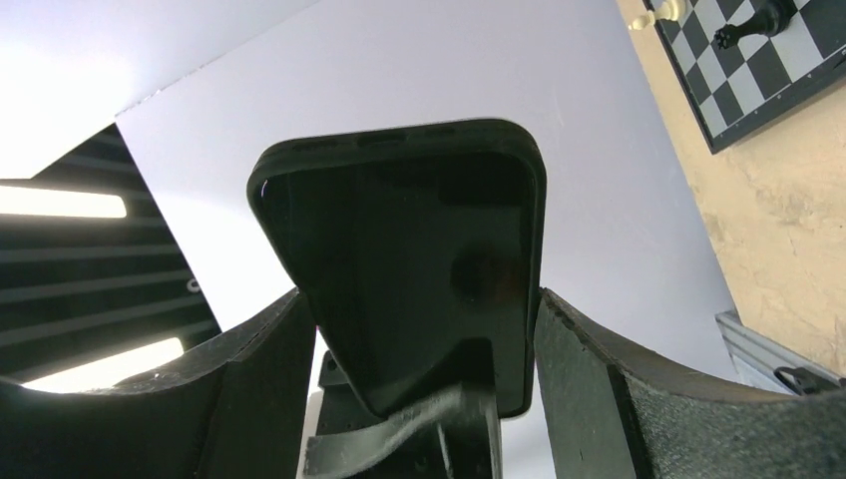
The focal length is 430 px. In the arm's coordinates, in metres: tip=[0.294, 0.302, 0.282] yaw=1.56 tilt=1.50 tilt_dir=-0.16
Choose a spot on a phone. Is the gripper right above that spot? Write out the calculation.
Phone: pixel (397, 210)
Where the gripper would land: (425, 322)
Gap right in the image ≈ -0.050 m
Gap up in the image ≈ 0.010 m
Image right, in the arm's axes = (cos(yaw), sin(yaw)) = (cos(1.56), sin(1.56)) = (0.011, 1.000)
Image up, in the arm's axes = (-sin(yaw), cos(yaw)) = (-1.000, 0.011)
Move = gap right × image right + gap up × image up = -0.050 × (0.011, 1.000) + 0.010 × (-1.000, 0.011) = (-0.011, -0.050) m
Goal = tip + move = (0.294, 0.302) + (-0.011, -0.050) = (0.283, 0.252) m
Distance to move = √((-0.011)² + (-0.050)²) = 0.051 m
Lined up (within 0.02 m)? 0.051 ≥ 0.02, so no
